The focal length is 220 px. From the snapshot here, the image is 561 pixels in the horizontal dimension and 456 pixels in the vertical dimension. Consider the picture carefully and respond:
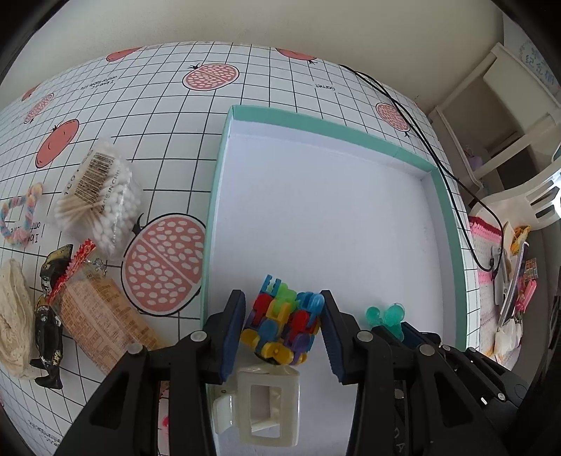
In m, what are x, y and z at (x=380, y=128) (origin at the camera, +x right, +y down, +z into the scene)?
(0.135, -0.147, 0.236)

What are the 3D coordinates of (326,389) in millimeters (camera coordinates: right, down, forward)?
(34, 108, 124)

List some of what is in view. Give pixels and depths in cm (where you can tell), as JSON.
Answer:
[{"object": "black cable", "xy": [435, 154]}, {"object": "big box lid", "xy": [452, 225]}, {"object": "snack packet", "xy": [101, 316]}, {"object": "desk", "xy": [281, 88]}, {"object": "colorful block toy", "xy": [282, 326], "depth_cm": 10.4}, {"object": "pastel rope ring", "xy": [20, 214]}]

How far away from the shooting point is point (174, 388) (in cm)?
4.8

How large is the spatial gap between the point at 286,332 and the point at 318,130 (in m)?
0.168

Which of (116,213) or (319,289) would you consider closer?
(116,213)

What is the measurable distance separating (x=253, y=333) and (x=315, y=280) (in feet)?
0.209

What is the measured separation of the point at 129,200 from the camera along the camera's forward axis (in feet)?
0.368

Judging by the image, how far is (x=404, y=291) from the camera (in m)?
0.170

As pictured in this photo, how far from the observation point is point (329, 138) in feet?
0.605

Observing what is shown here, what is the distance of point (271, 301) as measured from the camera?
11.1cm

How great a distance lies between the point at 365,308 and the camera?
0.156 metres

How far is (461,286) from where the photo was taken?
0.161 m

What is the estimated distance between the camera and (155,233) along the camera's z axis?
0.431 feet

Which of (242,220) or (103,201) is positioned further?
(242,220)

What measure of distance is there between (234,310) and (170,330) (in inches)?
2.29

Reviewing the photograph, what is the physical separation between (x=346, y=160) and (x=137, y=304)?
21.7 centimetres

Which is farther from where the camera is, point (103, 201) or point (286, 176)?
point (286, 176)
